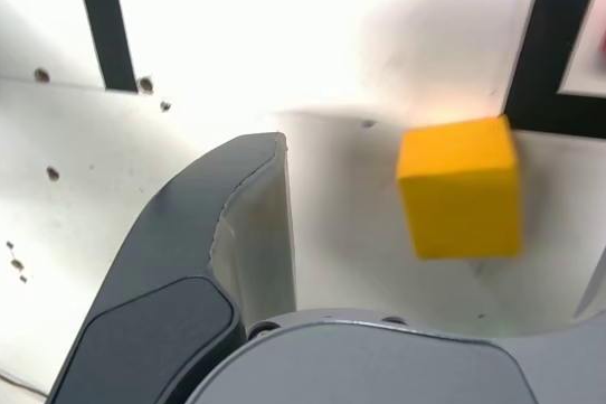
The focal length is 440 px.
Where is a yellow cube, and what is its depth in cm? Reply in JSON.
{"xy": [456, 171], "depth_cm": 14.9}
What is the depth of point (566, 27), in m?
0.15
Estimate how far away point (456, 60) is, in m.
0.17
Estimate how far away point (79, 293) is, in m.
0.34
